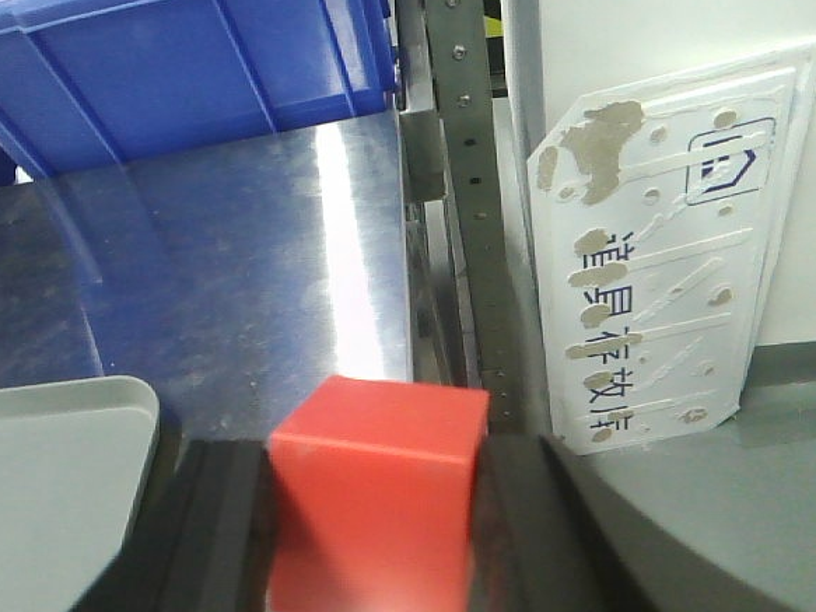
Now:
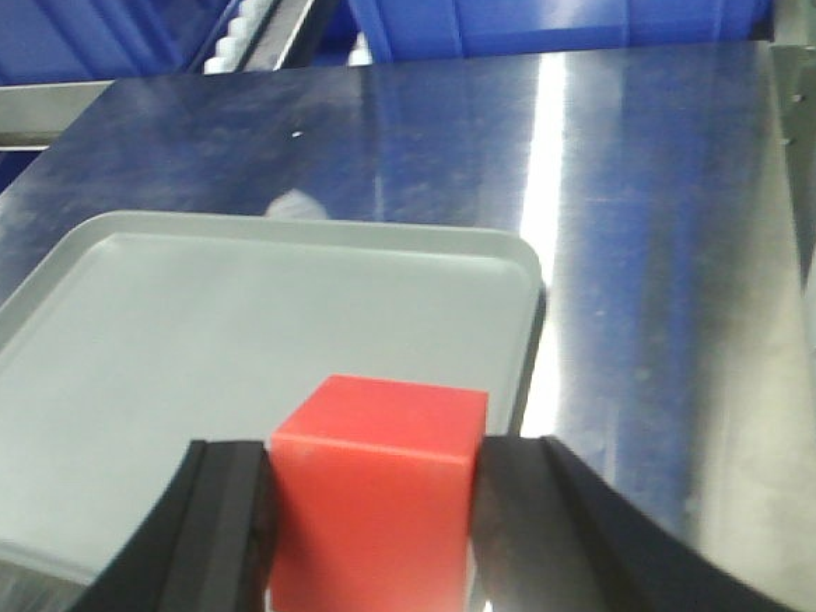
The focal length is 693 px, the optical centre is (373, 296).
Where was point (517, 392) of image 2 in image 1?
hidden
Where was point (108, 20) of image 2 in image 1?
out of view
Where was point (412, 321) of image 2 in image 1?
[37, 499]
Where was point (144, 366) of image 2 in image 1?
out of view
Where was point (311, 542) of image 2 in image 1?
moved
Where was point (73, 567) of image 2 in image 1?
out of view
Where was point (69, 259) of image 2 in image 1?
out of view
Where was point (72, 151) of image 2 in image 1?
out of view
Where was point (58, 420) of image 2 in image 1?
out of view
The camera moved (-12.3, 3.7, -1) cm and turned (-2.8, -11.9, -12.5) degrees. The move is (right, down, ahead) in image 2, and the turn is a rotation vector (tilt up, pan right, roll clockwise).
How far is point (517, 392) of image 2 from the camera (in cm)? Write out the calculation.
Match in image 1: hidden, so can't triangulate
Depth by eye ≈ 32.3 cm
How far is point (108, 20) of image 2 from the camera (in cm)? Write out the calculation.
Match in image 1: out of view, so can't triangulate
Depth by eye ≈ 64.7 cm
